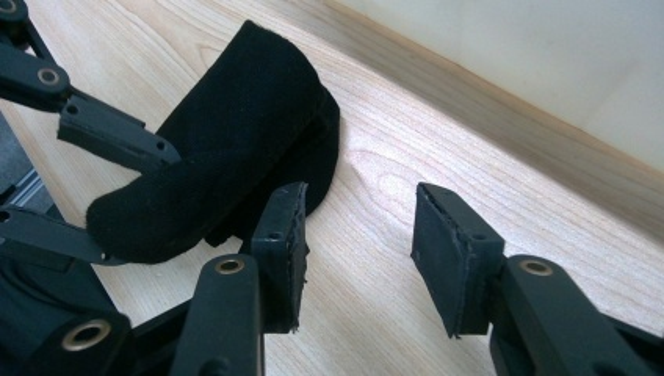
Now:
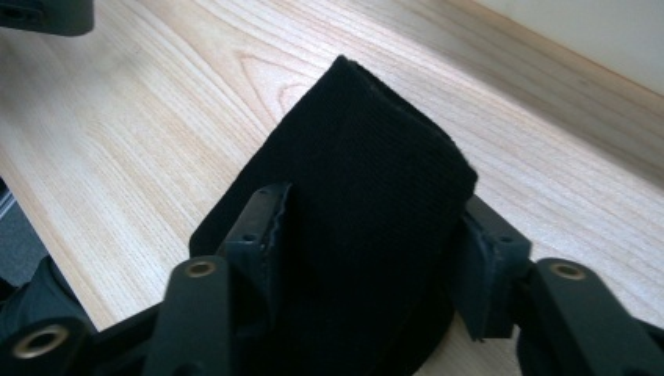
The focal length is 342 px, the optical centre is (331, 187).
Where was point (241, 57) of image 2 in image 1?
[201, 47]
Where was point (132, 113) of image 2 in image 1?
[119, 86]
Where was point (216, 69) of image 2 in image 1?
[182, 56]
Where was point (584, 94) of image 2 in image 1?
[412, 63]
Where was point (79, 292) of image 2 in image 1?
[62, 207]
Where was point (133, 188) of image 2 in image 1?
hidden
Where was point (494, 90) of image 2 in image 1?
[358, 62]
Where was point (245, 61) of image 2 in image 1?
[202, 50]
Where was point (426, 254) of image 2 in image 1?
[288, 145]
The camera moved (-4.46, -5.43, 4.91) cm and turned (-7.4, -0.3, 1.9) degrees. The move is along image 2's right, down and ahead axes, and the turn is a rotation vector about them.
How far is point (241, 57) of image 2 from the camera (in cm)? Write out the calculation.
In image 1: (201, 47)
Lens distortion: small
Without the rotation = (201, 47) rotated by (7.4, 0.3, -1.9) degrees = (189, -3)
Shift in y = -3 − 57 = -60 px
Pixels from centre = -3 − 187 = -190 px
Depth = (focal length × move down − pixels from centre × move ahead) ÷ shift = (342 × (-5.43) − (-190) × 4.91) ÷ (-60) = (-1857.06 − (-932.9)) ÷ (-60) = -924.16 ÷ (-60) = 15.4 cm
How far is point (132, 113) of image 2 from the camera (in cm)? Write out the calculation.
In image 1: (119, 86)
Lens distortion: small
Without the rotation = (119, 86) rotated by (7.4, 0.3, -1.9) degrees = (107, 44)
Shift in y = 44 − 113 = -69 px
Pixels from centre = 44 − 187 = -143 px
Depth = (focal length × move down − pixels from centre × move ahead) ÷ shift = (342 × (-5.43) − (-143) × 4.91) ÷ (-69) = (-1857.06 − (-702.13)) ÷ (-69) = -1154.93 ÷ (-69) = 16.7 cm
